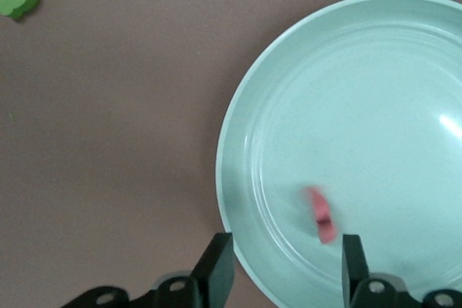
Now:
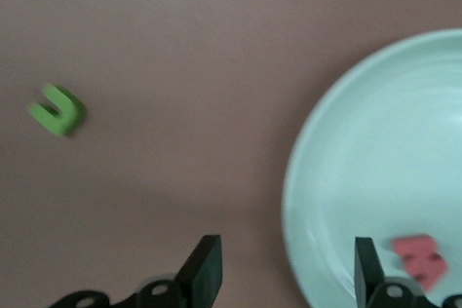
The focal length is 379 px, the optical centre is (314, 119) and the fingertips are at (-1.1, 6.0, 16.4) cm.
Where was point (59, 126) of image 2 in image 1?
[9, 8]
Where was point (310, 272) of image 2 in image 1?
[240, 230]
